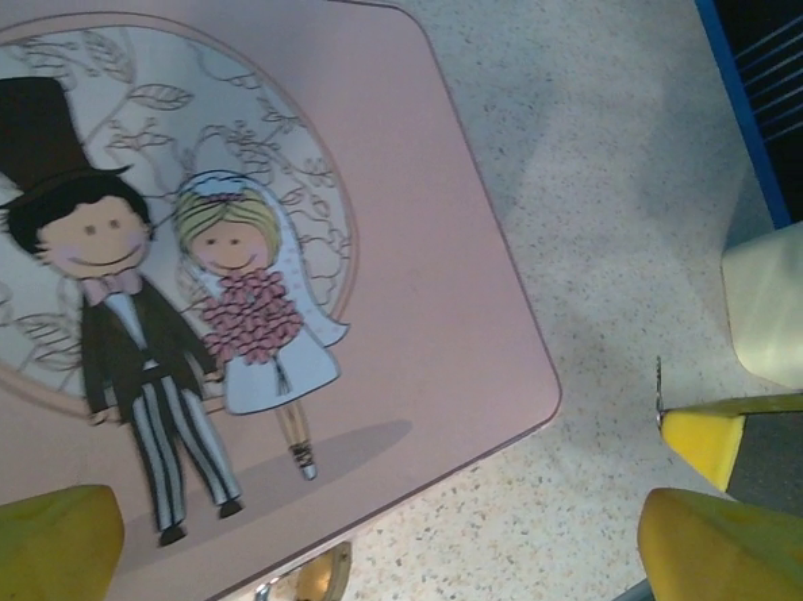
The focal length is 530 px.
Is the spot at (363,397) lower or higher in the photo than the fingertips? Higher
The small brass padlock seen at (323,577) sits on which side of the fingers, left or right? Left
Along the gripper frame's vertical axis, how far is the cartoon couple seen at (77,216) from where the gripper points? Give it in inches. Up 1.5 in
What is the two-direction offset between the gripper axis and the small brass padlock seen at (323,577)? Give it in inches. Left 0.8 in, down 4.3 in
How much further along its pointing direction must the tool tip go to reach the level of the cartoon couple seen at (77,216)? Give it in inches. 2.4 in
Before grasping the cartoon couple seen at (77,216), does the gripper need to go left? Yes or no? Yes
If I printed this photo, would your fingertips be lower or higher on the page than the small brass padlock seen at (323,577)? Higher
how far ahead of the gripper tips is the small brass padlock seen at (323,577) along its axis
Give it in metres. 0.069 m
